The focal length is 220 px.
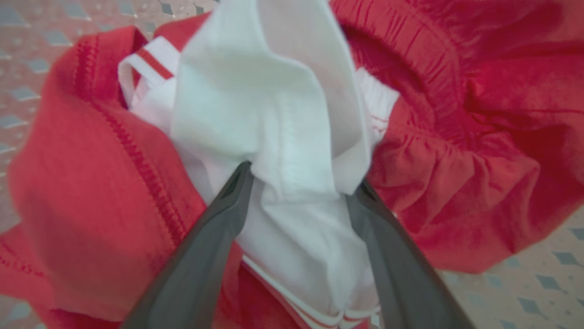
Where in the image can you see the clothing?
[456,160]

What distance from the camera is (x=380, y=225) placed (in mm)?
71

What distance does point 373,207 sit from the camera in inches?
3.00

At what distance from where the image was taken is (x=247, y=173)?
88 millimetres
